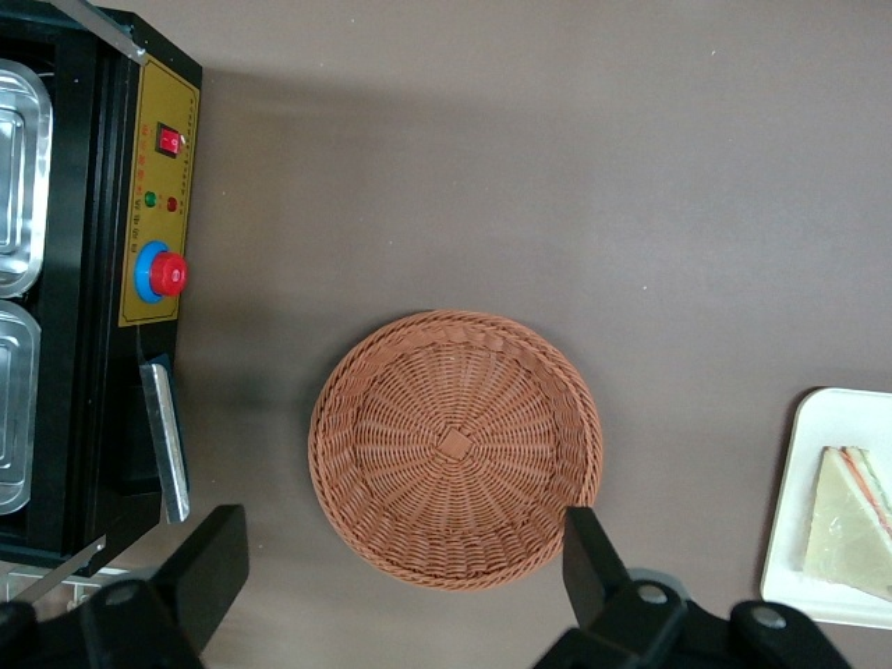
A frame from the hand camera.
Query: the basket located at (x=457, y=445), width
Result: Approx. 28.9 cm
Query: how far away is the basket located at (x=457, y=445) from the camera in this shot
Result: Approx. 57.5 cm
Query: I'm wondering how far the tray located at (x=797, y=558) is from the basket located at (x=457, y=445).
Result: Approx. 39.7 cm
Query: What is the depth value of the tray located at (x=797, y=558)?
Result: Approx. 59.2 cm
